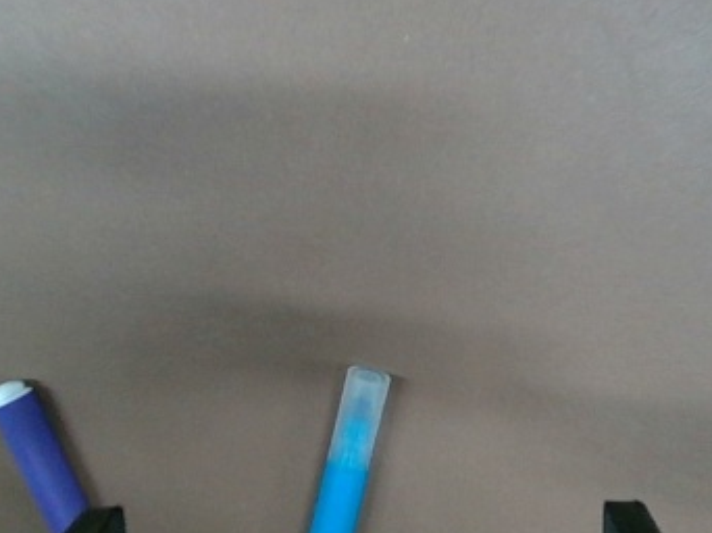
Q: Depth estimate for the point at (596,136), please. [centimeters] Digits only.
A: 25.9
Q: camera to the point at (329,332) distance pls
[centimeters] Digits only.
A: 29.0
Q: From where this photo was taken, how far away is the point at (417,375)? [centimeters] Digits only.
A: 28.8
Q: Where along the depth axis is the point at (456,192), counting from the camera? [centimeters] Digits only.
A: 27.1
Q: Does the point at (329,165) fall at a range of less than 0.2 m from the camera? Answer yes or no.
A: No.
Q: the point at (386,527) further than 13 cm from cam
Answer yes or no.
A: Yes.
